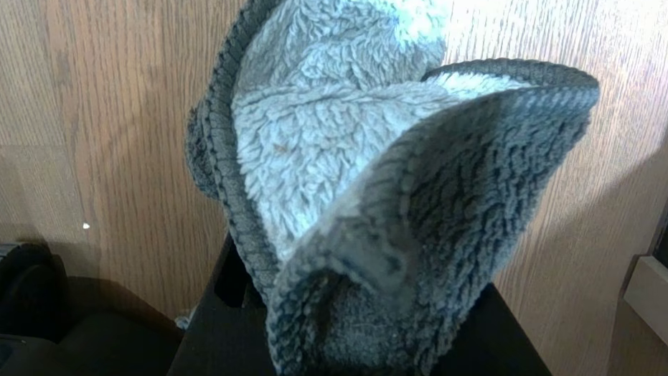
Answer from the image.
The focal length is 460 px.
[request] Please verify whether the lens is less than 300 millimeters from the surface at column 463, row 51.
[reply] Nope.
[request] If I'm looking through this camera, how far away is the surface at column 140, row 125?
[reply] I'd estimate 47.6 centimeters.
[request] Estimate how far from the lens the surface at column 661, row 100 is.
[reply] Approximately 54.8 centimeters.
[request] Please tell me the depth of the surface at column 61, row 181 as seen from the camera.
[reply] Depth: 49.8 centimeters.
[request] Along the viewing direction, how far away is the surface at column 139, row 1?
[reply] That's 42.7 centimeters.
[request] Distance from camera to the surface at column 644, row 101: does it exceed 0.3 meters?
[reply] Yep.
